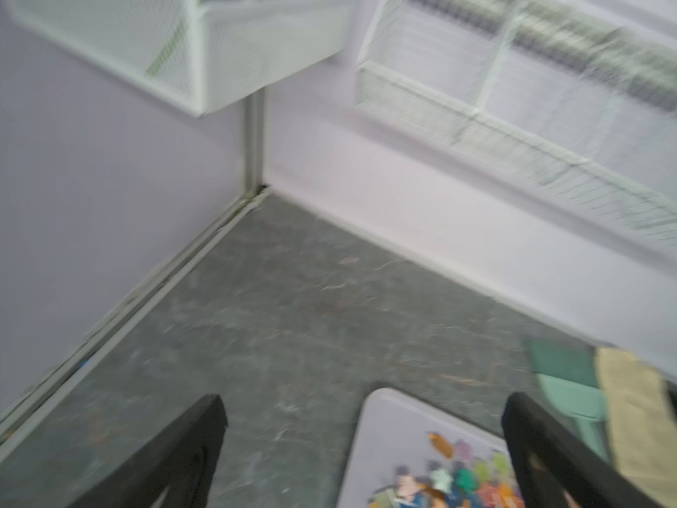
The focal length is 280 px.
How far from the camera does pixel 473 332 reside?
480 mm

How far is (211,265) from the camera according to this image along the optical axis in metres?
0.46

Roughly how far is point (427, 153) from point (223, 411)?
1.509 ft

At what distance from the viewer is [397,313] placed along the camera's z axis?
473 mm

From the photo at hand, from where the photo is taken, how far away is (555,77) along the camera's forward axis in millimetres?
347

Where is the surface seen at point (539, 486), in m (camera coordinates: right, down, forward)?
(0.057, 0.061, 0.077)

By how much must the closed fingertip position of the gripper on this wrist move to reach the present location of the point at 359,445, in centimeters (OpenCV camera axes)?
(2.0, 16.3, 24.5)

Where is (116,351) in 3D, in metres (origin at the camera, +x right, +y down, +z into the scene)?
(-0.264, 0.109, 0.361)

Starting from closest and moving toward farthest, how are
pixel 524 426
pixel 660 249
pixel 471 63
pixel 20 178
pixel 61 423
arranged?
1. pixel 524 426
2. pixel 20 178
3. pixel 61 423
4. pixel 471 63
5. pixel 660 249

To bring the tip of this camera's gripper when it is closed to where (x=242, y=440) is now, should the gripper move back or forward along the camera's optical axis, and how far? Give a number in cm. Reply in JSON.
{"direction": "forward", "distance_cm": 23.1}

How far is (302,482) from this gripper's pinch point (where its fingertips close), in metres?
0.28

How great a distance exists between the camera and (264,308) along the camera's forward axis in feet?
1.41

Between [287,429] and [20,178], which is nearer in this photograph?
[20,178]

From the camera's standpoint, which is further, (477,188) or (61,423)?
(477,188)

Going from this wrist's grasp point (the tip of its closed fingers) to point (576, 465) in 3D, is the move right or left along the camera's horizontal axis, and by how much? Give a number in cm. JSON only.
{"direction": "right", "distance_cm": 4.9}

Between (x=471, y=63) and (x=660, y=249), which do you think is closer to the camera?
(x=471, y=63)

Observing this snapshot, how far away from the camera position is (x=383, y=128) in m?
0.47

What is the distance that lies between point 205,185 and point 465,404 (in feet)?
1.71

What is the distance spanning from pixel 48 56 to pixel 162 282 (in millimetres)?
268

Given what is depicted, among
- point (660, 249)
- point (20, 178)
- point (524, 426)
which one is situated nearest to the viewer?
point (524, 426)

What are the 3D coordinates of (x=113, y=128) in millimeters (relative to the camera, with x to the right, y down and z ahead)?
(-243, -128, 325)

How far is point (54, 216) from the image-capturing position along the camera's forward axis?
306 mm

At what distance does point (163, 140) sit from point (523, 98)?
1.592ft

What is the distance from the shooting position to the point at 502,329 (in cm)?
49.7

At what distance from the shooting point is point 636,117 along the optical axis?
336 mm

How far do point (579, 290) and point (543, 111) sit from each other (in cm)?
33.3

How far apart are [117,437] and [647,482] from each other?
2.208 feet
